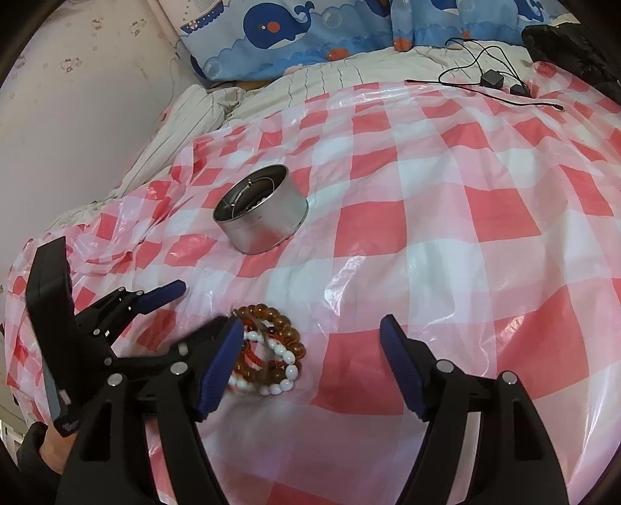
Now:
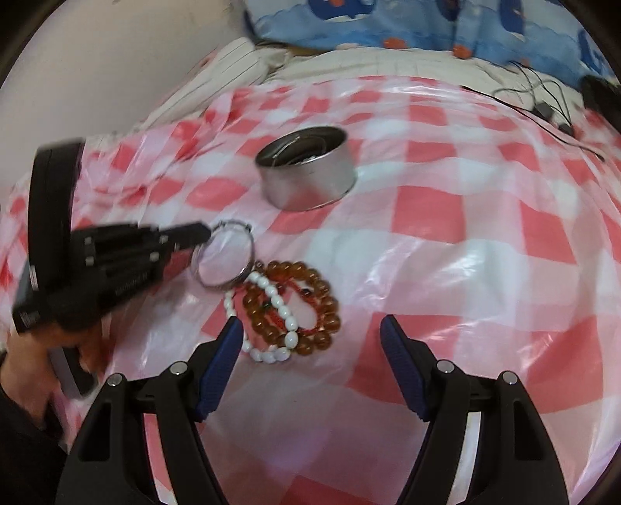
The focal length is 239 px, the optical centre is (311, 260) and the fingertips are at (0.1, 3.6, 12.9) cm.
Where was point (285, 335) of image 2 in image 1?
[259, 369]
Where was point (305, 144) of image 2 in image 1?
[258, 186]
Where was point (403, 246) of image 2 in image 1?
[348, 267]
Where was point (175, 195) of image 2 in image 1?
[156, 257]
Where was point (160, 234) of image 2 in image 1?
[146, 296]
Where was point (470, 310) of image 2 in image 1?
[416, 316]
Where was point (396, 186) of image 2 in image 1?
[340, 208]
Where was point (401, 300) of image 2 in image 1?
[350, 319]
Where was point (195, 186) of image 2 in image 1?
[171, 245]
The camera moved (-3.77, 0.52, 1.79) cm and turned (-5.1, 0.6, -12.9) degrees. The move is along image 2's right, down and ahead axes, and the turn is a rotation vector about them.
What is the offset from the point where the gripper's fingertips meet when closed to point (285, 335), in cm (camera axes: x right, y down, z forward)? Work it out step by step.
In image 1: (259, 369)
Lens distortion: too large to triangulate
Estimated depth ~ 14.1 cm
Right of the camera ~ -1.6 cm
Down from the camera ~ 4.6 cm
Offset = (right, down, depth) - fingertips = (-1.6, 4.6, 14.1) - (0.1, 3.6, 12.9) = (-1.7, 1.0, 1.2) cm
Between the fingers? maybe
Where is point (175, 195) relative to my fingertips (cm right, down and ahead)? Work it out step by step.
In image 1: (156, 257)
Lens distortion: too large to triangulate
Estimated depth ~ 24.8 cm
Right of the camera ~ -16.5 cm
Down from the camera ~ -7.8 cm
Offset = (right, down, depth) - fingertips = (-16.5, -7.8, 24.8) - (0.1, 3.6, 12.9) = (-16.6, -11.4, 11.9) cm
Between the fingers? no
